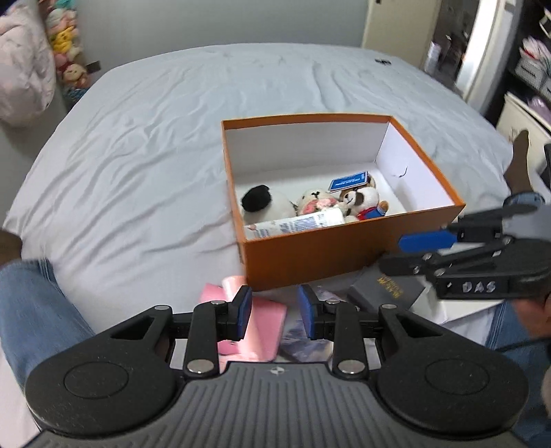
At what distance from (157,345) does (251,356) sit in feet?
0.631

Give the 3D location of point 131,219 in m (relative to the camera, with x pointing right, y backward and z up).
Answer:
(-0.235, -0.369, 0.021)

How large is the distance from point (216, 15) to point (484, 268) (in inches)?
80.07

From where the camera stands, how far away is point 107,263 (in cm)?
32.3

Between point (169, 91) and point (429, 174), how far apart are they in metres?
0.718

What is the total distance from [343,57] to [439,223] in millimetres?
1048

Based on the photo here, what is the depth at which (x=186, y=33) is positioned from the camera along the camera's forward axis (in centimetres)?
137.4

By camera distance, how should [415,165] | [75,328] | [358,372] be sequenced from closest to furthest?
[358,372]
[75,328]
[415,165]

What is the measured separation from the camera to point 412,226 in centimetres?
28.2

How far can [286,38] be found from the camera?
1553 millimetres

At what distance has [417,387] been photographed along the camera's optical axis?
1.89 inches

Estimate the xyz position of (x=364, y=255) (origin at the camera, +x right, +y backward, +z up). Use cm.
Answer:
(11.1, -31.2, -3.0)

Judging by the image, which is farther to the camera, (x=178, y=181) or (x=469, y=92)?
(x=469, y=92)

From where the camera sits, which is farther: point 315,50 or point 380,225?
point 315,50

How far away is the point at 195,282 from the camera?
32.0 cm

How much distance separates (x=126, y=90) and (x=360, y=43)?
1.914 m

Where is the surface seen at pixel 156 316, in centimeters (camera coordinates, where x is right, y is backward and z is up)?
(-4.5, -8.4, -3.1)

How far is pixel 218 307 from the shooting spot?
10.6 centimetres

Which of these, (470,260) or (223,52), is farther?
(223,52)

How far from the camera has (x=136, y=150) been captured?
18.55 inches

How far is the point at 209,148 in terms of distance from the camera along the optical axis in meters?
0.478

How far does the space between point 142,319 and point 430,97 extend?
3.760ft

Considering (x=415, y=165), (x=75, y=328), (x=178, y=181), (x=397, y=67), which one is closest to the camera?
(x=75, y=328)
